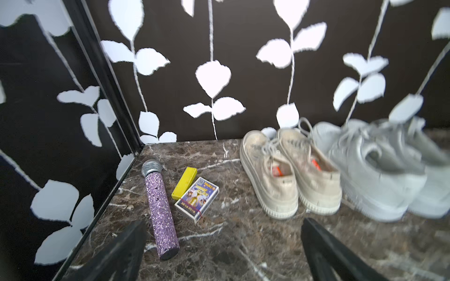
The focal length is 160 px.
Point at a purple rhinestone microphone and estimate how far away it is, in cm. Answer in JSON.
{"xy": [167, 246], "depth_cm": 26.8}
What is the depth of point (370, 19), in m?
0.380
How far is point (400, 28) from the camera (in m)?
0.388
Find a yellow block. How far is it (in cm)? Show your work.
Location: (189, 174)
Edge pixels: (175, 199), (193, 167)
Span in pixels = √((193 - 175)² + (199 - 167)²) = 37 px
Real span ≈ 9.1 cm
Depth = focal length · real span / span in pixels = 160 · 9.1 / 37 = 39.4 cm
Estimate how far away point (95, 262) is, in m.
0.064
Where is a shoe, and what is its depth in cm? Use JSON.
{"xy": [268, 168], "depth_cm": 34.0}
